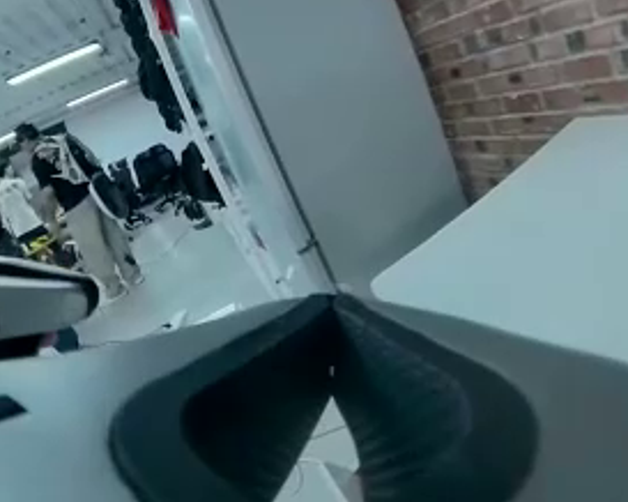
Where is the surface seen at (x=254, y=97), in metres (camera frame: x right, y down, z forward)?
(-0.136, -0.327, 0.703)

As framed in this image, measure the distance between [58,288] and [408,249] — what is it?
35.32 inches

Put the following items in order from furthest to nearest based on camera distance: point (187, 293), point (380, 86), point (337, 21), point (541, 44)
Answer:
point (187, 293)
point (380, 86)
point (337, 21)
point (541, 44)

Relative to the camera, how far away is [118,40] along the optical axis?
11.650 ft

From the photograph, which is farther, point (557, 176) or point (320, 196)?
point (320, 196)

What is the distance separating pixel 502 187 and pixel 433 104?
0.464 meters

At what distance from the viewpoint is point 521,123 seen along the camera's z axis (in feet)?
2.507

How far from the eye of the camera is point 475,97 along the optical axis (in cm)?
84.0

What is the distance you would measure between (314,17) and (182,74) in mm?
640

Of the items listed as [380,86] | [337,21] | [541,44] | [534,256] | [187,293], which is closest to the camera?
[534,256]

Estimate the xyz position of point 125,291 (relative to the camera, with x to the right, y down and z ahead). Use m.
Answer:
(-1.723, 0.448, 3.151)

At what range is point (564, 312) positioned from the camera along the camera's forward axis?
31.5 centimetres

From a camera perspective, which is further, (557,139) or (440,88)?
(440,88)

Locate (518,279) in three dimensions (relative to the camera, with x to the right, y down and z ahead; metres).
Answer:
(0.234, 0.045, 0.382)

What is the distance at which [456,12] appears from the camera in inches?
27.64

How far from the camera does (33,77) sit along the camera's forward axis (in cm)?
339.9

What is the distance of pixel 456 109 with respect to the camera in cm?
92.7

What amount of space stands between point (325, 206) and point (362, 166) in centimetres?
13.9

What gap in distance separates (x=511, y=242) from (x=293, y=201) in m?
0.499

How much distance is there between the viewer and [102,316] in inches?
111.40

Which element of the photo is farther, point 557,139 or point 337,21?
point 337,21

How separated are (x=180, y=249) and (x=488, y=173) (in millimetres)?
3263

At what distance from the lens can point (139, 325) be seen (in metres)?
2.445
